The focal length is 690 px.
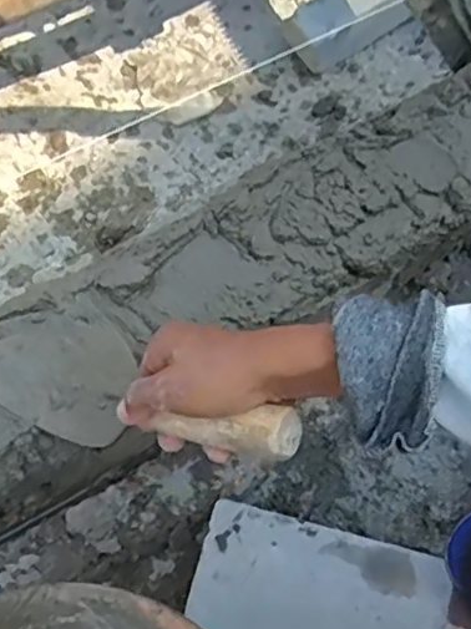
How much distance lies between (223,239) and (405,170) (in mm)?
177

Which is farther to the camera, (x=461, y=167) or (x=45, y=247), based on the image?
(x=45, y=247)

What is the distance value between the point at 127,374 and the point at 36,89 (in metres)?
0.631

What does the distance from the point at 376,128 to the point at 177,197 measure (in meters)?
0.354

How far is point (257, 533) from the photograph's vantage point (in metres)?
0.701

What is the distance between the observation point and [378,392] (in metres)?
0.388

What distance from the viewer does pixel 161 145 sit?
0.979 meters

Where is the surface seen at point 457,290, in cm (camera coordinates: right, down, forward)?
(24.1, -2.5, 74.5)

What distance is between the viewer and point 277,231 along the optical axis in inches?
24.20

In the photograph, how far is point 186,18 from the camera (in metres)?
1.079

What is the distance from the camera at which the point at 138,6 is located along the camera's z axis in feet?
3.572

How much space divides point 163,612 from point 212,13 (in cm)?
88.2

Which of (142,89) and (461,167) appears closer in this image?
(461,167)

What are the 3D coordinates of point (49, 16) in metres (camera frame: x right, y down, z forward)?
(-0.283, -0.453, 1.078)

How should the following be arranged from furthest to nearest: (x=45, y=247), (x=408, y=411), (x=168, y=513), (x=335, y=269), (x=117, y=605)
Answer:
1. (x=45, y=247)
2. (x=168, y=513)
3. (x=335, y=269)
4. (x=117, y=605)
5. (x=408, y=411)

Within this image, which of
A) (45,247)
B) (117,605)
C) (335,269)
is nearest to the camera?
(117,605)

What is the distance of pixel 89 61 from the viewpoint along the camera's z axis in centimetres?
104.9

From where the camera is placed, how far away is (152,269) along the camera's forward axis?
1.967ft

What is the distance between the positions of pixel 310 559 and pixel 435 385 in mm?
365

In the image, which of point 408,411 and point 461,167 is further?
point 461,167

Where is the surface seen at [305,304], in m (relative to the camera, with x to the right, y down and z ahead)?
(0.062, -0.009, 0.607)

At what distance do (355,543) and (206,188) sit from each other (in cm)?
49.9

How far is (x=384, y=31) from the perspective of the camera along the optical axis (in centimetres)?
99.5
